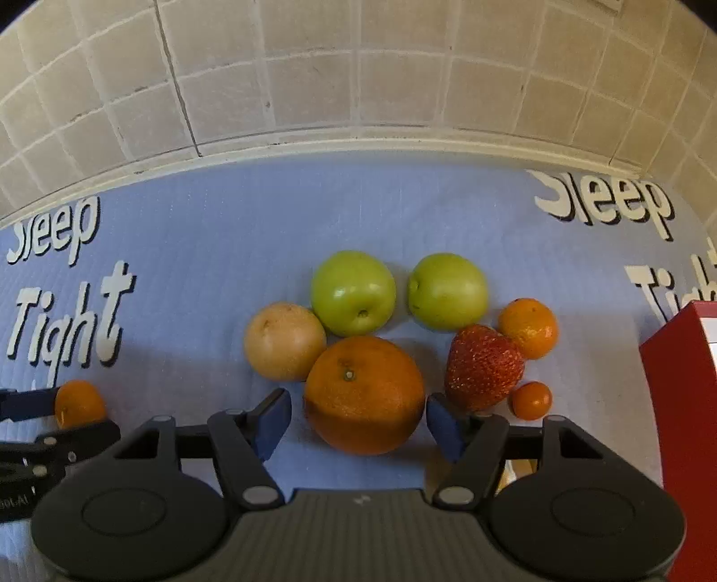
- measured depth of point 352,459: 0.17 m.
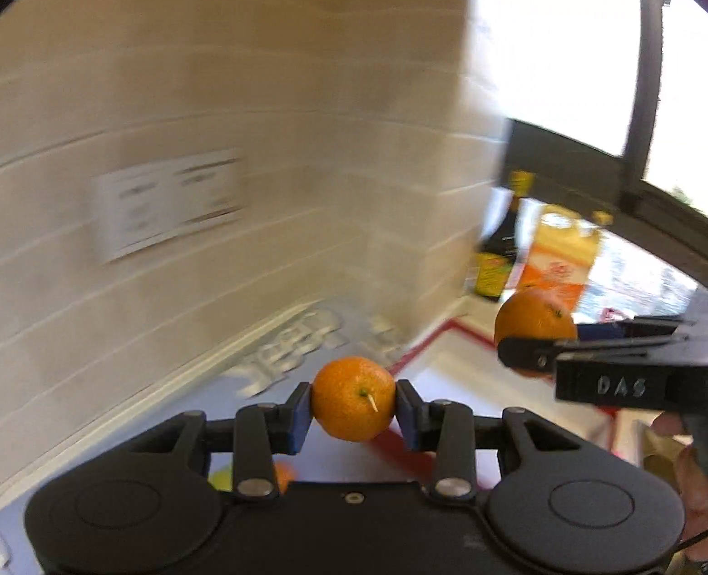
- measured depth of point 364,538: 0.05 m.
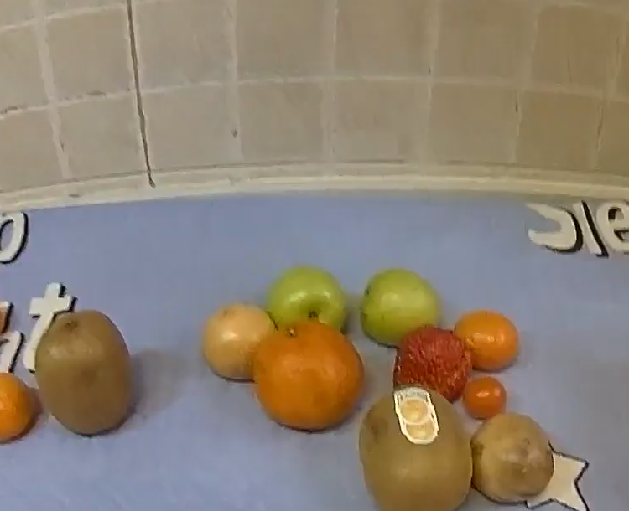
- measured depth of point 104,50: 0.46 m.
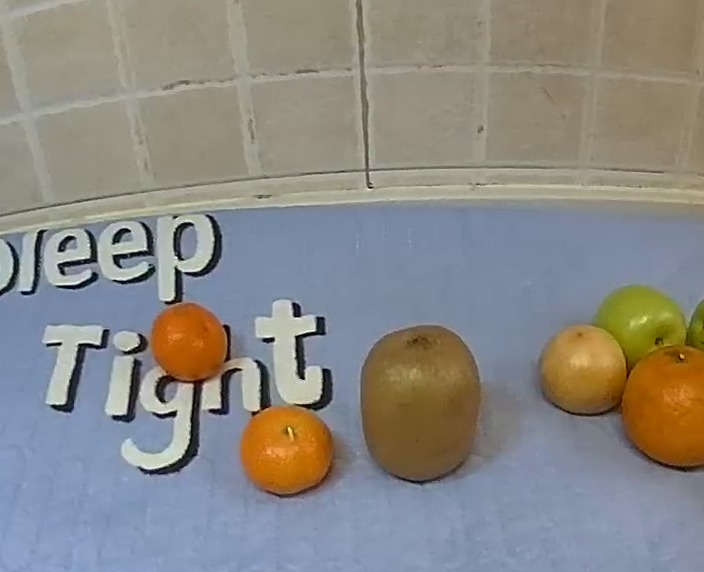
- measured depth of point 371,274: 0.45 m.
